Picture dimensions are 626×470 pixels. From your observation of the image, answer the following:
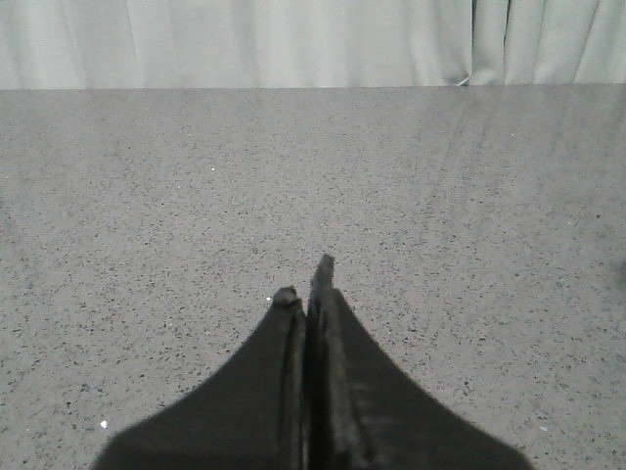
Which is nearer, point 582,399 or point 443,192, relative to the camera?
point 582,399

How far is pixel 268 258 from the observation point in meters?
0.407

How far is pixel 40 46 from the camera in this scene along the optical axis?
732 millimetres

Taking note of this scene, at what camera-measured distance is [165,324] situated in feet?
1.130

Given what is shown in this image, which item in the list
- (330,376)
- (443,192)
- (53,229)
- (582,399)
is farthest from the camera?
(443,192)

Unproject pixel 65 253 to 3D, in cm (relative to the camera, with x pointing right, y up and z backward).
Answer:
(-21.3, -3.4, -41.4)

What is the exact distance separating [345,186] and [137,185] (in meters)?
0.222

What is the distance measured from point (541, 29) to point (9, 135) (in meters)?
0.781

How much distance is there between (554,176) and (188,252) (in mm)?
398

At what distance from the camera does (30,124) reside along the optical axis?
2.115 ft

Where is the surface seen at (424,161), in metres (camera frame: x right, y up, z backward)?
(0.130, 0.061, -0.563)

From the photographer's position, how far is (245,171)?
0.540 metres

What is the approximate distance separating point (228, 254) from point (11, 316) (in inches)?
6.44

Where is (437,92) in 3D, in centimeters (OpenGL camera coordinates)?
(19.7, 19.2, -76.5)

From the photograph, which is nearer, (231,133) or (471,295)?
(471,295)

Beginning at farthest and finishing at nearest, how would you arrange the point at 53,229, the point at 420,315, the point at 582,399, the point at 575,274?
1. the point at 53,229
2. the point at 575,274
3. the point at 420,315
4. the point at 582,399

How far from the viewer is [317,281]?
0.408 feet

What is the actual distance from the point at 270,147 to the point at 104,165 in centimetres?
19.2

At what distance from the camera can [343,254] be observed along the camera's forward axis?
1.358ft

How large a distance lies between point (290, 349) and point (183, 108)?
662 mm

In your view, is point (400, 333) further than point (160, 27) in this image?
No

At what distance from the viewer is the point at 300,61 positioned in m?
0.765

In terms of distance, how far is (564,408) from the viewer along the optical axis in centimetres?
28.9
